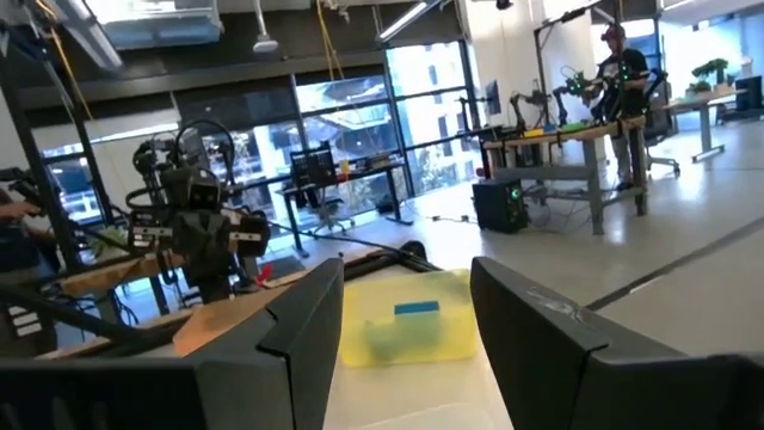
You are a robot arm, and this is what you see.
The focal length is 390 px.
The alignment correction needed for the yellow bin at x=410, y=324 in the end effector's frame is 2 centimeters right and 23 centimeters down.
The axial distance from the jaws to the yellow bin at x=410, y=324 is 28 centimeters.
